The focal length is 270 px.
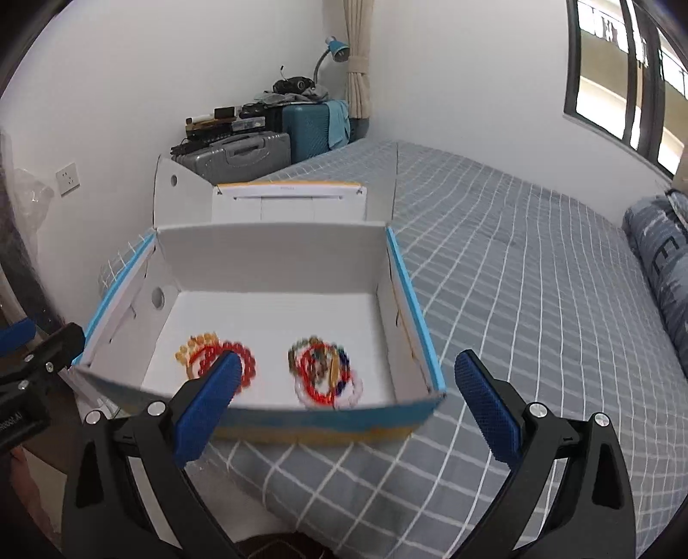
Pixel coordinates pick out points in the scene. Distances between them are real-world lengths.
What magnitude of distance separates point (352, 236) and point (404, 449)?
264 mm

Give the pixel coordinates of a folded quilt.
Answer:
(662,258)

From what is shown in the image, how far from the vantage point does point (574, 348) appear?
1.095 ft

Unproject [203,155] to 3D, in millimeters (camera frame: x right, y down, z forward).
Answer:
(-480, -403, 691)

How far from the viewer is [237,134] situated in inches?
33.75

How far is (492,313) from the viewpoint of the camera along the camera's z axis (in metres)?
0.400

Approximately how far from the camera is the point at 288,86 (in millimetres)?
931

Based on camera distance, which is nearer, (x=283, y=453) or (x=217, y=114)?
(x=283, y=453)

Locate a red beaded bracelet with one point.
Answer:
(249, 363)

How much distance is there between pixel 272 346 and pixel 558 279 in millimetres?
652

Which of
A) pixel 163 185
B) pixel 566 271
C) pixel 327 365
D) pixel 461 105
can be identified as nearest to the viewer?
pixel 327 365

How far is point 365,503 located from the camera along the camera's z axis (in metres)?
0.185

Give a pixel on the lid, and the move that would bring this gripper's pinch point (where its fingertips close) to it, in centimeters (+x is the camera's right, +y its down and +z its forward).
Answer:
[288,202], offset (-13.6, -20.3, 41.3)

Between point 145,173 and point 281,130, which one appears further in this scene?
point 281,130

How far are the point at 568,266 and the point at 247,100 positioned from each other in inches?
54.29

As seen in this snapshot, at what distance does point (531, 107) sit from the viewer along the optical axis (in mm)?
776

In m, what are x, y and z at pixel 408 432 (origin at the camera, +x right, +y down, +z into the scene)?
(0.056, 0.149, 0.225)

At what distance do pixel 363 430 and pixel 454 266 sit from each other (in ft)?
1.282

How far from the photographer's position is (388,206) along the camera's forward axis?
361mm

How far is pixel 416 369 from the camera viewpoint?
22.1 cm
